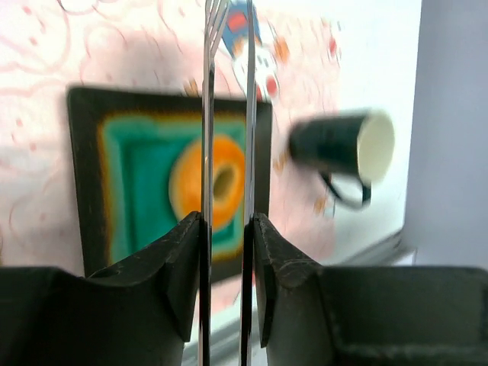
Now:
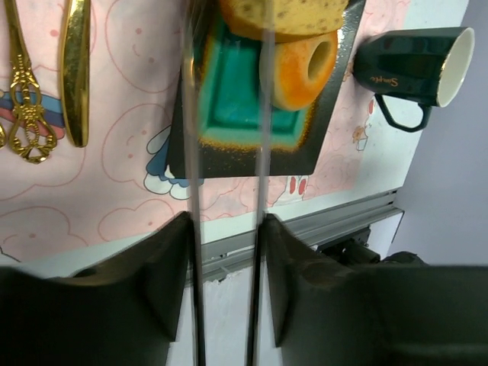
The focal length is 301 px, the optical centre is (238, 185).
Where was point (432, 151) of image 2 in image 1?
[424, 187]
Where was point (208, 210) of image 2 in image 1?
hidden
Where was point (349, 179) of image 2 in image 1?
[325, 246]
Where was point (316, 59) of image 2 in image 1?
[223, 182]
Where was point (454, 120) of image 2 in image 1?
[437, 155]
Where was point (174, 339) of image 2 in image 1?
on the gripper
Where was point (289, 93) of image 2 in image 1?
hidden
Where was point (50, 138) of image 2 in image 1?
out of view
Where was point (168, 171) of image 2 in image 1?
hidden
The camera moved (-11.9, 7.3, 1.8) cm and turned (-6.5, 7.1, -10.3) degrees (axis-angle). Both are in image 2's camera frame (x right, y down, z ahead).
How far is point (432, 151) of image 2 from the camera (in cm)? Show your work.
Match in image 1: (424, 187)
Lens distortion: small
With the camera's turn undone = (424, 187) rotated by (6.5, -7.1, 10.3) degrees = (376, 182)
Shift in x = 376 - 432 = -56 px
Pixels from centre = 376 - 238 = 138 px
Depth = (focal length * move right - pixels from centre * move ahead) / shift = (301 * (-11.9) - 138 * 1.8) / (-56) = (-3581.9 - 248.4) / (-56) = -3830.3 / (-56) = 68.4 cm
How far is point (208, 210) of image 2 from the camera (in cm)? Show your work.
Match in image 1: hidden, so can't triangulate
Depth: about 31.2 cm
